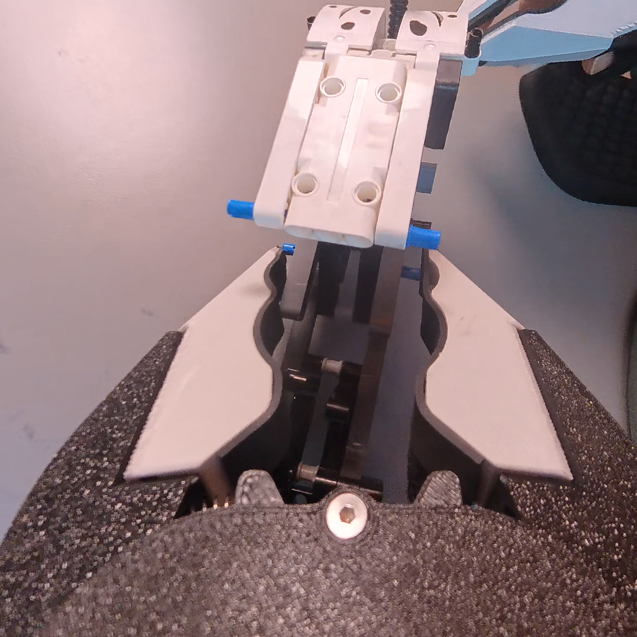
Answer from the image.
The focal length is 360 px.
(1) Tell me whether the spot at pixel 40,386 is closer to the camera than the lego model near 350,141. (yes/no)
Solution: no
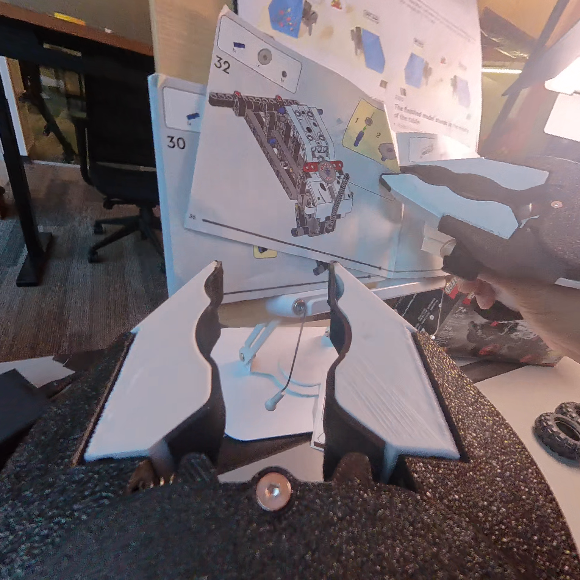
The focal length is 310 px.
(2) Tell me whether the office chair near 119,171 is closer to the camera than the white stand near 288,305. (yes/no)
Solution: no
